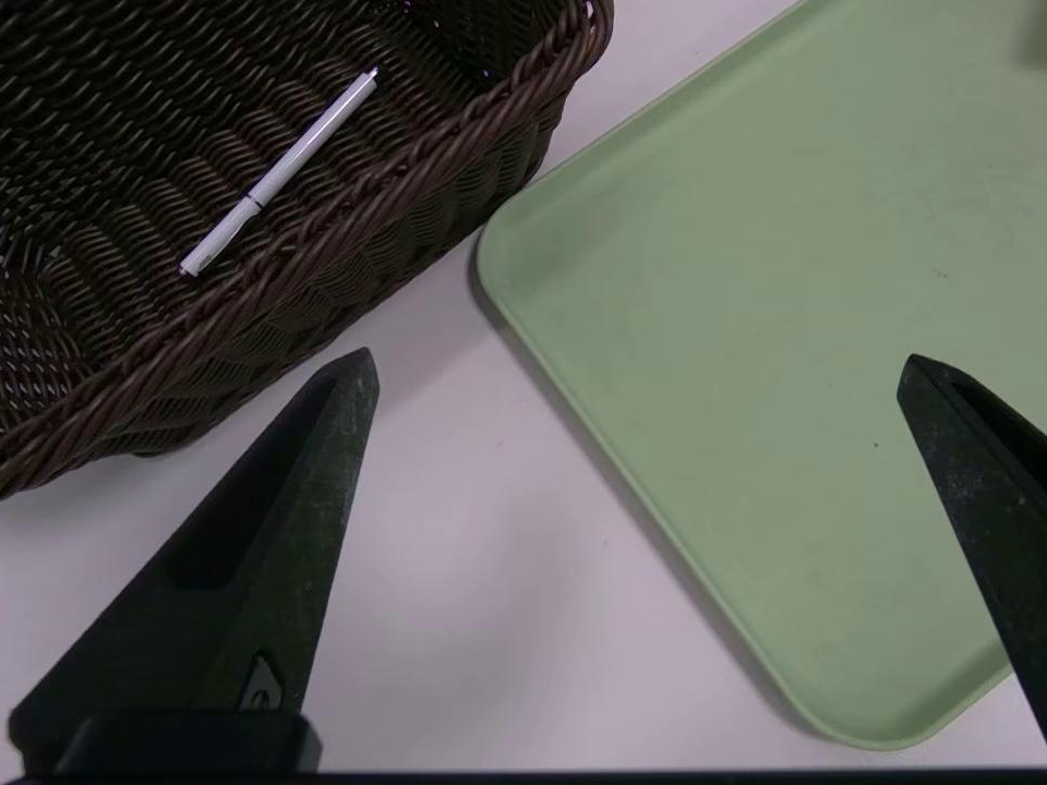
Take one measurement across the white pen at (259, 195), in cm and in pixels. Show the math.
Physical size ≈ 13.4 cm
Edges: (184, 274), (377, 72)
Size in pixels = √((377 - 184)² + (274 - 72)²) = 279 px
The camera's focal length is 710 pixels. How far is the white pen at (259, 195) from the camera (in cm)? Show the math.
Depth = focal length × physical size / size in pixels = 710 × 13.4 / 279 = 34.1 cm
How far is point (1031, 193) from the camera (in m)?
0.300
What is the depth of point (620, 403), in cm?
29.9
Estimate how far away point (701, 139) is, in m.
0.332
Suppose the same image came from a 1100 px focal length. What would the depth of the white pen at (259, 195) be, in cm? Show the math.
Depth = focal length × physical size / size in pixels = 1100 × 13.4 / 279 = 52.8 cm
